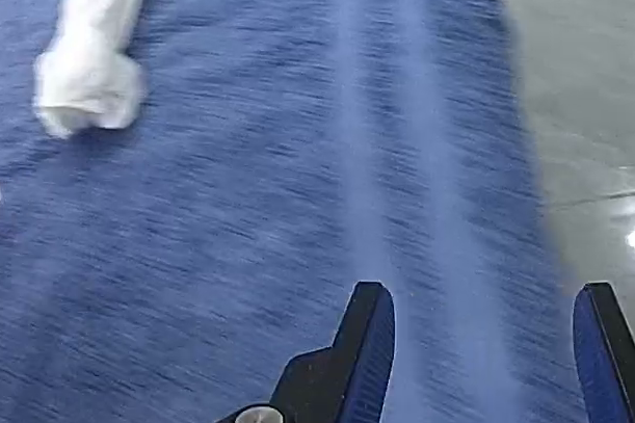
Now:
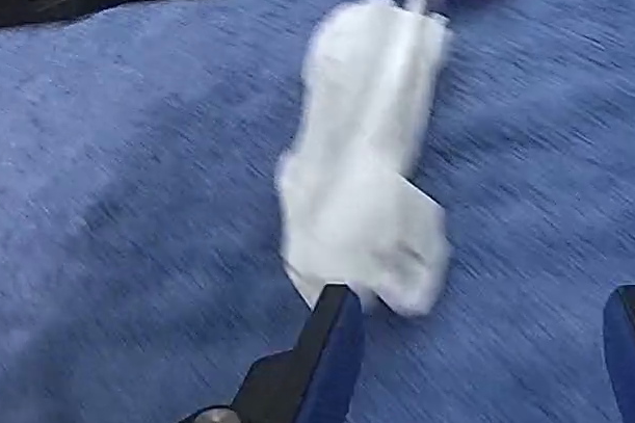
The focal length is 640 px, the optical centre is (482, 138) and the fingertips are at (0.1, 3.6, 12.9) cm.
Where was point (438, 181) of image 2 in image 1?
[142, 57]
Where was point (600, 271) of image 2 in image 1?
[237, 90]
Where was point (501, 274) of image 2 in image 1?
[175, 102]
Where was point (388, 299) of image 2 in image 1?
[96, 122]
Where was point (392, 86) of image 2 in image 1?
out of view
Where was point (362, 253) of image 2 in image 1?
[79, 89]
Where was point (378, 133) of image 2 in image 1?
[97, 23]
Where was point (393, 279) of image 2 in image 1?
[101, 109]
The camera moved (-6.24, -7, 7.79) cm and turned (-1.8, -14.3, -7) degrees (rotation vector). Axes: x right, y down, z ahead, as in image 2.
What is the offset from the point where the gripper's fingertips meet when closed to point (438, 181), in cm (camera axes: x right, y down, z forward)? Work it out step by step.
Same point in image 1: (142, 57)
Lens distortion: too large to triangulate
Depth ≈ 19.6 cm
Right of the camera = (x − centre x) × depth ÷ focal length = (438 − 482) × 19.6 ÷ 640 = -1.3 cm
Down from the camera = (y − centre y) × depth ÷ focal length = (181 − 138) × 19.6 ÷ 640 = 1.3 cm
From the fingertips = (right, down, depth) − fingertips = (-1.3, 1.3, 19.6) − (0.1, 3.6, 12.9) = (-1.4, -2.3, 6.7) cm
If I closed now, would that point be between the fingertips? no
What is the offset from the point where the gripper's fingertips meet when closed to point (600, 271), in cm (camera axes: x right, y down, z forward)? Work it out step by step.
Same point in image 1: (237, 90)
Lens distortion: large, but it mostly cancels out here
With the camera's turn undone = (237, 90) rotated by (1.8, 14.3, 7) degrees = (415, 55)
Disparity in y = 55 − 271 = -216 px
Pixels from centre = 55 − 138 = -83 px
Depth = (focal length × move down − pixels from centre × move ahead) ÷ disparity = (640 × (-7) − (-83) × 7.79) ÷ (-216) = (-4480 − (-646.57)) ÷ (-216) = -3833.43 ÷ (-216) = 17.7 cm
Right of the camera = (x − centre x) × depth ÷ focal length = (600 − 482) × 17.7 ÷ 640 = 3.3 cm
Down from the camera = (y − centre y) × depth ÷ focal length = (271 − 138) × 17.7 ÷ 640 = 3.7 cm
From the fingertips = (right, down, depth) − fingertips = (3.3, 3.7, 17.7) − (0.1, 3.6, 12.9) = (3.2, 0.1, 4.8) cm
If I closed now, would that point be between the fingertips? no
